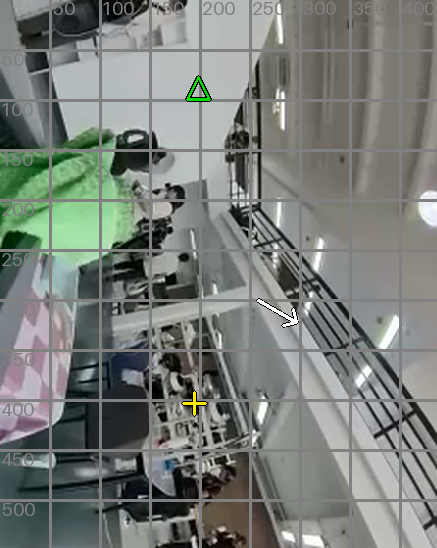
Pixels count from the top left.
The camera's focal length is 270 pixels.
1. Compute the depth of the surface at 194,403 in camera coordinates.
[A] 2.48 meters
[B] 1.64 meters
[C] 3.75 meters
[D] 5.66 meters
C
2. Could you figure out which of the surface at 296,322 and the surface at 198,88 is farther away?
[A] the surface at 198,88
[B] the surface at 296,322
B
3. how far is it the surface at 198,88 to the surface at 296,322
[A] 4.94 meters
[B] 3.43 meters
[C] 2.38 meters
B
